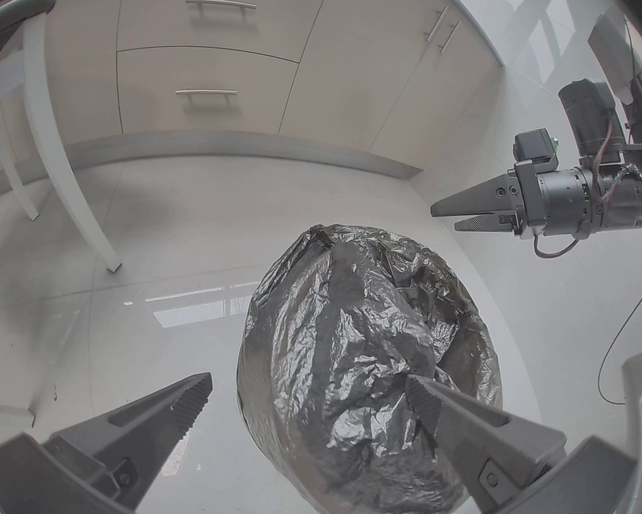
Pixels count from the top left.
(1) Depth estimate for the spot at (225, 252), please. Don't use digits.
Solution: Forty-one centimetres.
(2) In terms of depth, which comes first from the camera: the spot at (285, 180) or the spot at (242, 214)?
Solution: The spot at (242, 214).
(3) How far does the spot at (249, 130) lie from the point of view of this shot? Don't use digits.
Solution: Fifty-six centimetres.
